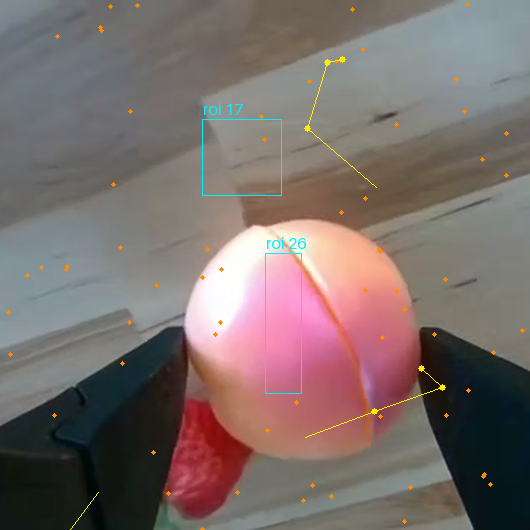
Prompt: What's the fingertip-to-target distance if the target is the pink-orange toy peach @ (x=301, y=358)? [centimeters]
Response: 2

